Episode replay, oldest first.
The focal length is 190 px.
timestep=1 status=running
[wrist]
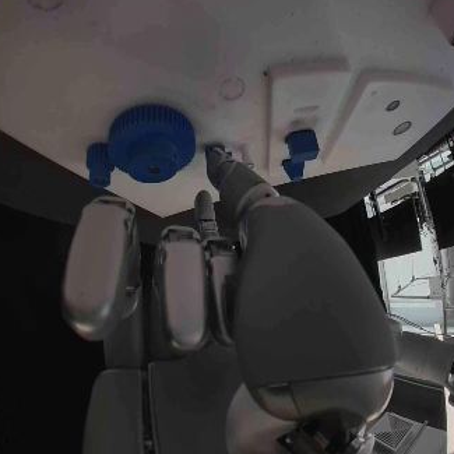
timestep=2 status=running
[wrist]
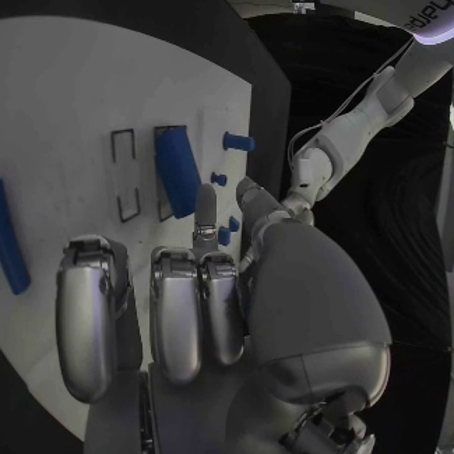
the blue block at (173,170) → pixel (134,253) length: 73 mm
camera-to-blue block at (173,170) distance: 147 mm
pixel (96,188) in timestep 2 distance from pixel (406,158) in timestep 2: 1475 mm
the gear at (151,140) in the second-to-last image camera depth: 104 mm
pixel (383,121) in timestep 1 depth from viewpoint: 121 mm
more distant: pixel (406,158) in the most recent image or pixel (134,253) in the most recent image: pixel (406,158) in the most recent image
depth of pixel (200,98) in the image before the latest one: 101 mm
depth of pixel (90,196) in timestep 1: 167 mm
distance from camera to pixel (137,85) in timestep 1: 83 mm
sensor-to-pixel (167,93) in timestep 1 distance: 92 mm
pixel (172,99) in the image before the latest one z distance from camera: 98 mm
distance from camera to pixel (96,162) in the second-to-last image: 107 mm
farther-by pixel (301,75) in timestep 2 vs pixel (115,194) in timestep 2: 941 mm
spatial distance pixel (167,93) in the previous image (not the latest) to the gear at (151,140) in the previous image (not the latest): 24 mm
